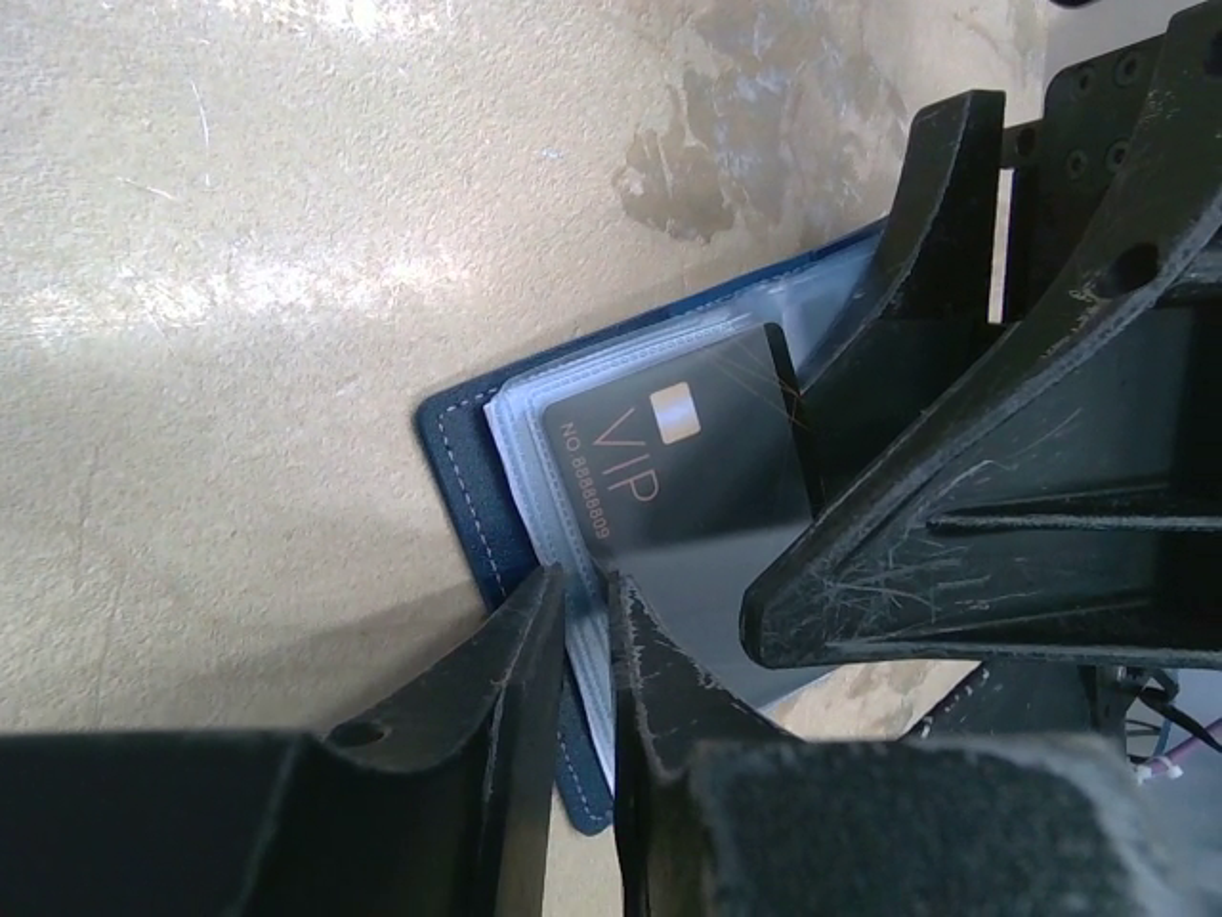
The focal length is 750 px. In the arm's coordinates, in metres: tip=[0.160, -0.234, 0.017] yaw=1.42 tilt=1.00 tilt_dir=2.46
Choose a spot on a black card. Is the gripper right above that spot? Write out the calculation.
Black card: pixel (669, 488)
Spot straight below the gripper: (580, 587)
Offset right in the image ≈ 0.017 m
Offset up in the image ≈ 0.020 m
Image right, in the arm's axes = (cos(yaw), sin(yaw)) = (cos(1.42), sin(1.42)) = (0.150, 0.989)
Image up, in the arm's axes = (-sin(yaw), cos(yaw)) = (-0.989, 0.150)
Move = offset right × image right + offset up × image up = 0.017 × (0.150, 0.989) + 0.020 × (-0.989, 0.150) = (-0.017, 0.020) m
Target = tip + move = (0.160, -0.234) + (-0.017, 0.020) = (0.143, -0.214) m
Distance to move = √((-0.017)² + 0.020²) = 0.026 m
Lined up (within 0.02 m)? 0.026 ≥ 0.02, so no
